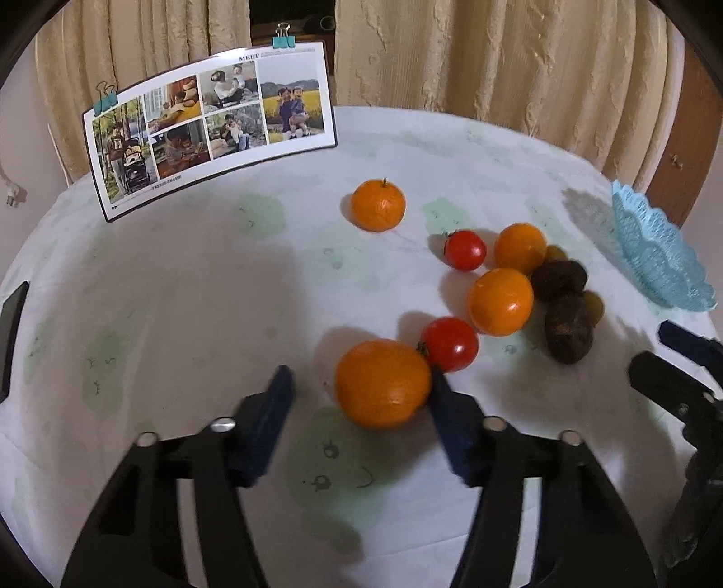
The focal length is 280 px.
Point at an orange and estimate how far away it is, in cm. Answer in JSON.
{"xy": [382, 382], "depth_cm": 9.4}
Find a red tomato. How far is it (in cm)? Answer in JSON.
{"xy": [448, 343], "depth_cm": 11.7}
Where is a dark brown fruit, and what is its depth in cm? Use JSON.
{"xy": [568, 325], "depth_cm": 12.0}
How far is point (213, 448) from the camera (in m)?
0.062
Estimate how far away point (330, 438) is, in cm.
11.0
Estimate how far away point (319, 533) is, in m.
0.082
